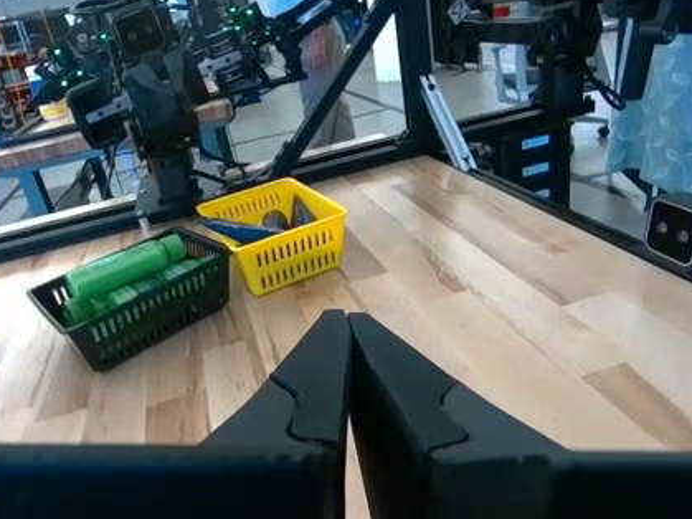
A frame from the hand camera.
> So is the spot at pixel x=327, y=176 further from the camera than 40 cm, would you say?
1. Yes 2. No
1
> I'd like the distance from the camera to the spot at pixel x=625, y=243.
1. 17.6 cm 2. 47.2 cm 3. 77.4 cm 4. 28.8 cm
2
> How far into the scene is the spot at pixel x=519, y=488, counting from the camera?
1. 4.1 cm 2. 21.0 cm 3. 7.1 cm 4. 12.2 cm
1
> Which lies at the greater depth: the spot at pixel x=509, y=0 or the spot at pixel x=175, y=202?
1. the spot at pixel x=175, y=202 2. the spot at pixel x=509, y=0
2
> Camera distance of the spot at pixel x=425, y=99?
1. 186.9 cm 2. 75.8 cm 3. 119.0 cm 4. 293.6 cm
2
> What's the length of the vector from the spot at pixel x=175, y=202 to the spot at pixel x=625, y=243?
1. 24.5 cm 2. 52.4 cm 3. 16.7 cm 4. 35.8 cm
2
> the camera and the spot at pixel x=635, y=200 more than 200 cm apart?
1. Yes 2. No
1
